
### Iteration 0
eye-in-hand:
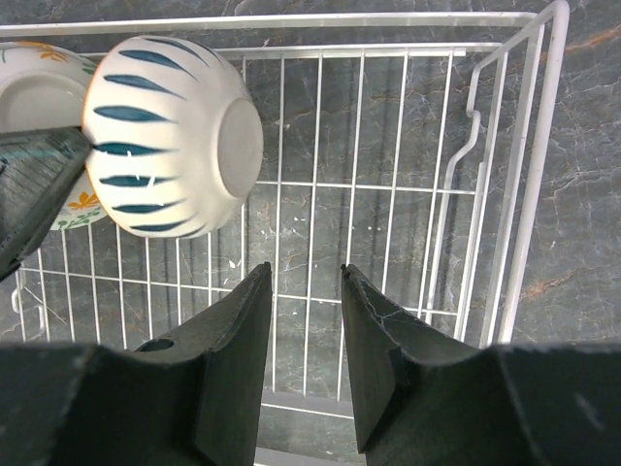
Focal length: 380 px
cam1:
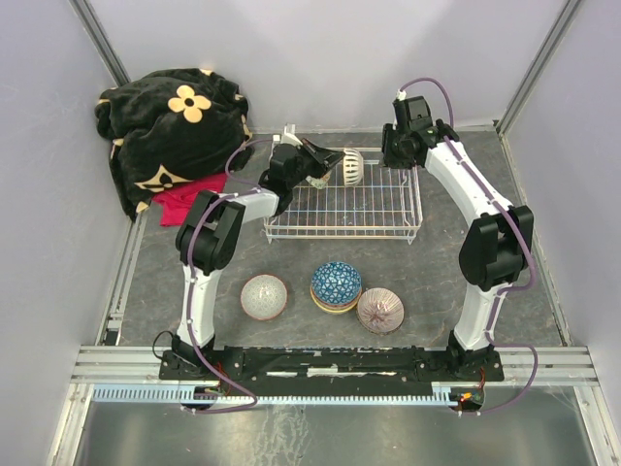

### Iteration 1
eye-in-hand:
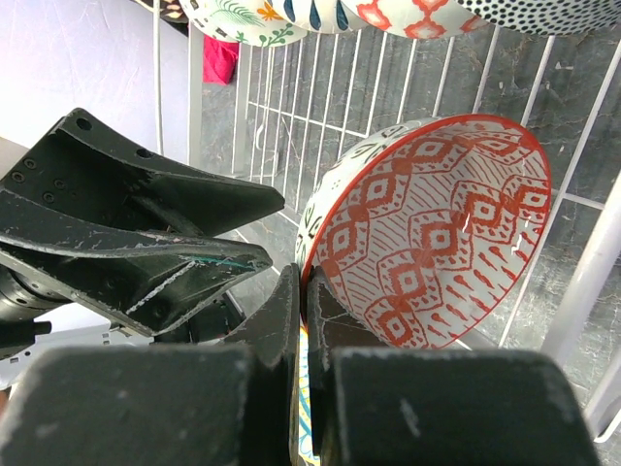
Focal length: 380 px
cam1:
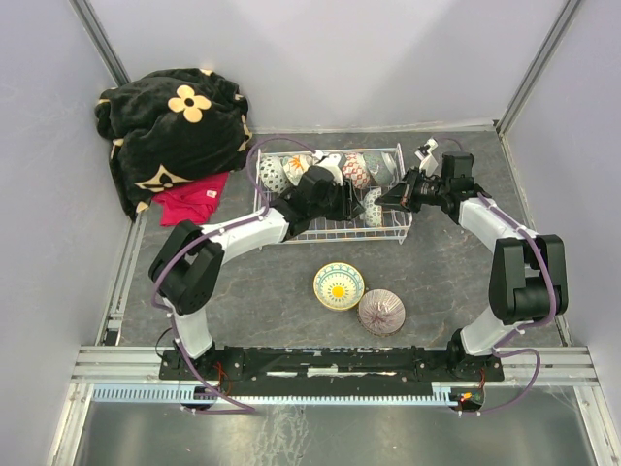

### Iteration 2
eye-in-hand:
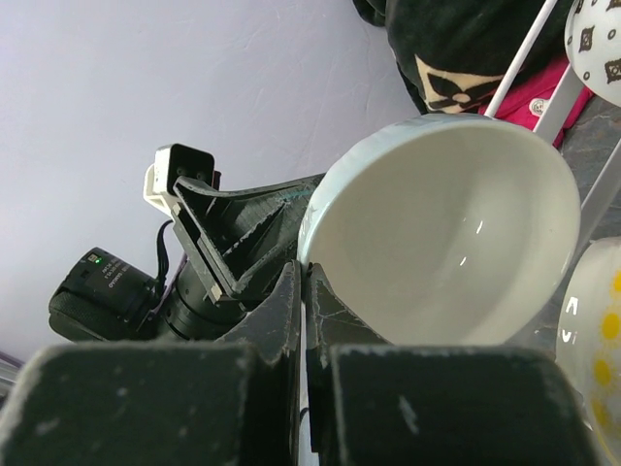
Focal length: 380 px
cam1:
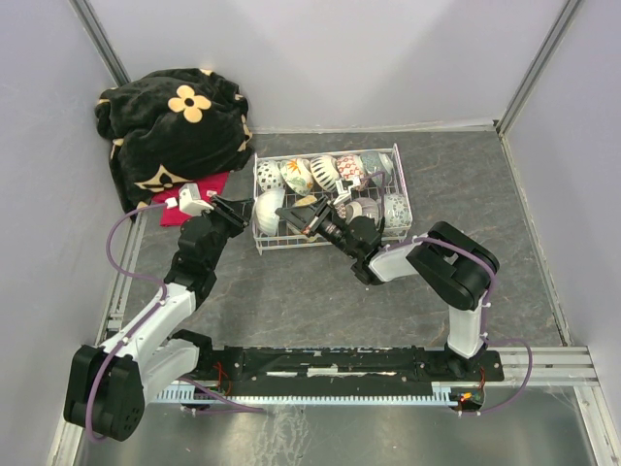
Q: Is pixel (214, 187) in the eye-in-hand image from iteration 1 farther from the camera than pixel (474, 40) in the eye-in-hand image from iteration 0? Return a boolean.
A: False
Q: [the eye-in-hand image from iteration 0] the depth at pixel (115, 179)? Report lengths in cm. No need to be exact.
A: 17 cm.
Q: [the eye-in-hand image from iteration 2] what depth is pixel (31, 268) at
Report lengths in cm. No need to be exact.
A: 63 cm.
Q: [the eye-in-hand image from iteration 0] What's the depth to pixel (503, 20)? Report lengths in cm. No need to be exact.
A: 17 cm.
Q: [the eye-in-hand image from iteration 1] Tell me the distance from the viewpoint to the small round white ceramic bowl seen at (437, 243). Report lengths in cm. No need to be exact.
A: 19 cm.
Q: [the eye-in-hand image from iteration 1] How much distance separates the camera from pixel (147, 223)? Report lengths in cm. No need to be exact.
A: 23 cm.
